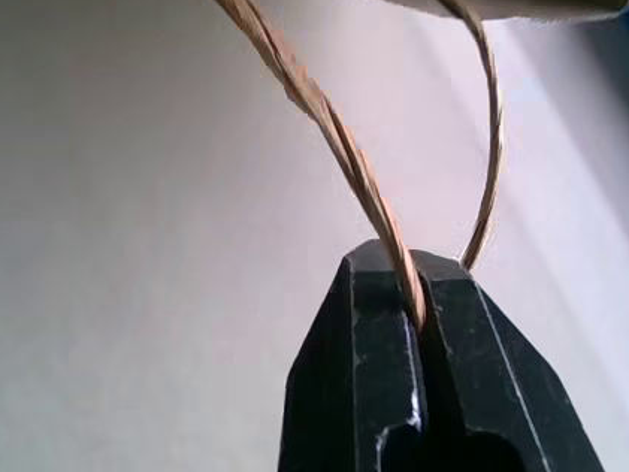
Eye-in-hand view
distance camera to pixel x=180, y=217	17.2 cm
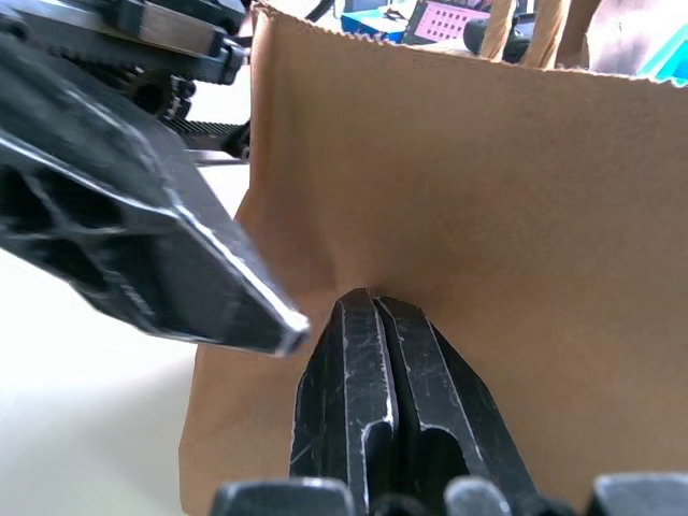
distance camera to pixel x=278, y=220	10.3 cm
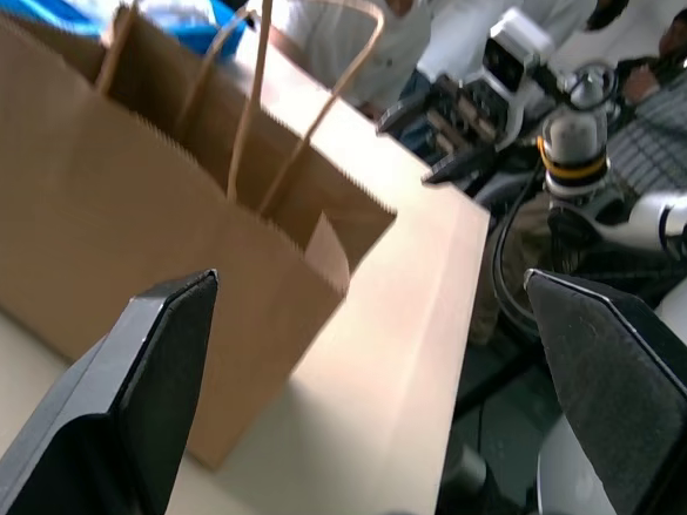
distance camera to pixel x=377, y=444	30.5 cm
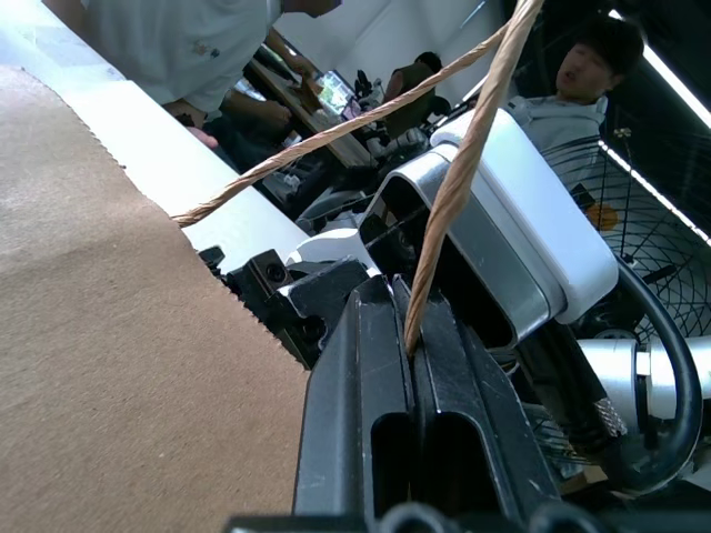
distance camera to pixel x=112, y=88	52.8 cm
